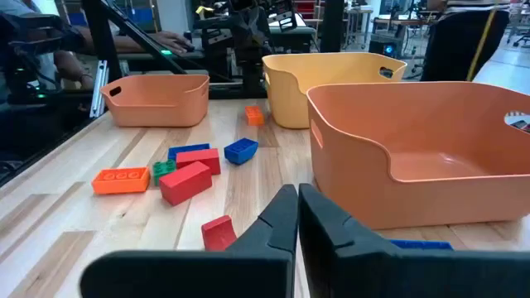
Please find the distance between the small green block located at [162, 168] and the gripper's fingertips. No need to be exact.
310 mm
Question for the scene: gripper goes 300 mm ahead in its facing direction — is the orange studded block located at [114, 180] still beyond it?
No
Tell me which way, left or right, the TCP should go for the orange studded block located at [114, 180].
Left
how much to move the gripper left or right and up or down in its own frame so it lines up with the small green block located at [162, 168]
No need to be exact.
Left: 159 mm, then down: 99 mm
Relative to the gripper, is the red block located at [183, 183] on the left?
Yes
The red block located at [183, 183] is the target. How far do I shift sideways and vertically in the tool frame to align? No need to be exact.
Left: 116 mm, then down: 99 mm
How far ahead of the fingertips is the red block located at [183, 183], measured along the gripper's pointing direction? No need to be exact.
203 mm
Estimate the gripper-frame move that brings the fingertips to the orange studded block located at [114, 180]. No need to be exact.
Left: 210 mm, then down: 101 mm, then forward: 214 mm
